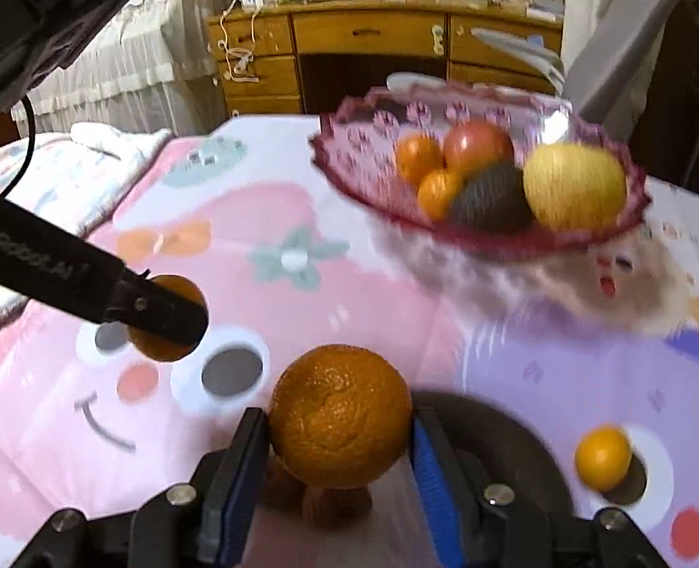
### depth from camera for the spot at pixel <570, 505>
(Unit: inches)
5.8 inches

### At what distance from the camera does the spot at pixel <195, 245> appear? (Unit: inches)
12.8 inches

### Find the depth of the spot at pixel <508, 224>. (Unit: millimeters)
260 millimeters

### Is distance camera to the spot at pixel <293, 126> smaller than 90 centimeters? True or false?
true

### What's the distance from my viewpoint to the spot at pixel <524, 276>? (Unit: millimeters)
274 millimeters

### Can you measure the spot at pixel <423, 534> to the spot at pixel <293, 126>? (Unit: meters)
0.460 meters

